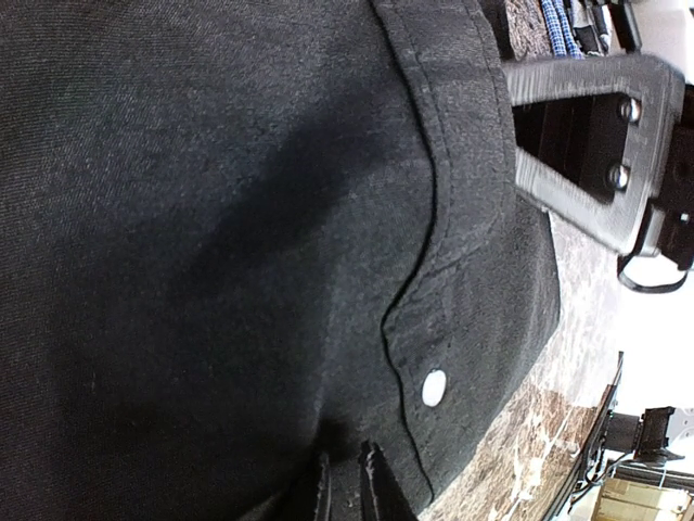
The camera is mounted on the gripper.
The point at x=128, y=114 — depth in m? ~0.051 m
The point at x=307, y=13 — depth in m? ~0.069 m
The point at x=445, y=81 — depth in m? ~0.085 m
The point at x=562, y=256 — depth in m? ~0.260 m
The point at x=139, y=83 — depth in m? ~0.051 m
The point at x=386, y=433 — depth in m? ~0.110 m
